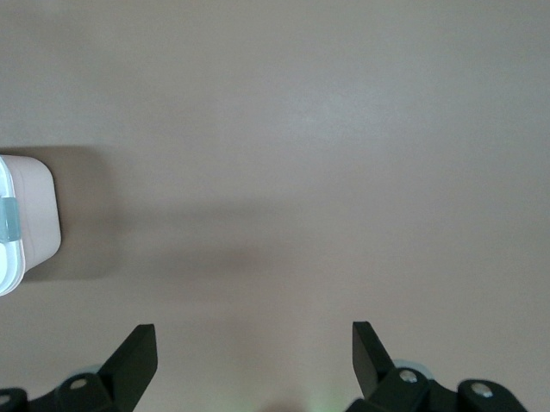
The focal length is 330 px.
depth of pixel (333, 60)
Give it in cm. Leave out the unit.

58.0

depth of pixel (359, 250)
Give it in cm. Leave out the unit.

63.5

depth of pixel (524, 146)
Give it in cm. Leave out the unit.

59.4

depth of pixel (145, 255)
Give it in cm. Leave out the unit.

64.9

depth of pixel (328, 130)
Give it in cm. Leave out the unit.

60.0

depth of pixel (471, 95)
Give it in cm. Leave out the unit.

58.2

